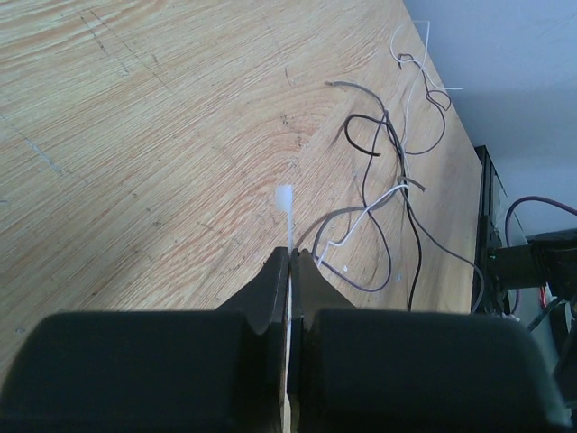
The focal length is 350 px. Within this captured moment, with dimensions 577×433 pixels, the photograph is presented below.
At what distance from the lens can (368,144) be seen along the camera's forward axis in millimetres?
359

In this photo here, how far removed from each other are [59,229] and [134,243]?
3.1 cm

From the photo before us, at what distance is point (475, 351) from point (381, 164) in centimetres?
35.4

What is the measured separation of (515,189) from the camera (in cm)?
77.3

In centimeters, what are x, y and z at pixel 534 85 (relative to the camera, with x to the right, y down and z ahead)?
(44.2, -23.8, 62.9)

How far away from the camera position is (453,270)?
44.8cm

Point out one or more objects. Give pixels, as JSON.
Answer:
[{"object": "pale zip tie", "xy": [285, 203]}]

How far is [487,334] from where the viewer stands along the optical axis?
3.3 centimetres

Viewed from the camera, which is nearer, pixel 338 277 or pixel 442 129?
pixel 338 277

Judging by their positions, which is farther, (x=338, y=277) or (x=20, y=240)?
(x=338, y=277)

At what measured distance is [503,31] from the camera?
0.60m

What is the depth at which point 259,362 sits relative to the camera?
0.05 metres

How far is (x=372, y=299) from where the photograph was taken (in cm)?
29.7

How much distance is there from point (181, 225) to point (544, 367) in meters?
0.17

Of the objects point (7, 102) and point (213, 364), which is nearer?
point (213, 364)

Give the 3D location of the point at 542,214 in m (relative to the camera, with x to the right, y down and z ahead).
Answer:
(0.572, -0.007, 0.788)

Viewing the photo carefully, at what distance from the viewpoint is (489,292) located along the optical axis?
0.49 m

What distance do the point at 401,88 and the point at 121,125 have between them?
0.39 metres
